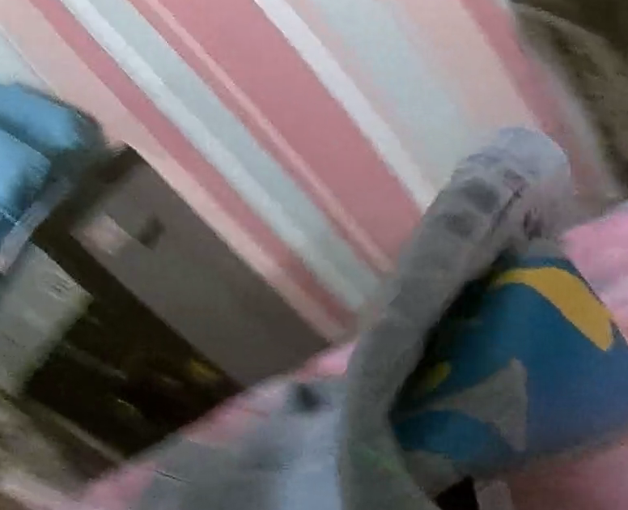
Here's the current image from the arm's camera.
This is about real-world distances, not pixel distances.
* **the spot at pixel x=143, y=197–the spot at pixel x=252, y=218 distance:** 20.7 cm
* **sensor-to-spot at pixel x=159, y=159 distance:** 87.1 cm
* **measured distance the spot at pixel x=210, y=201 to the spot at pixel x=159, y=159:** 12.5 cm
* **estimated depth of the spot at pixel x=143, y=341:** 67.0 cm
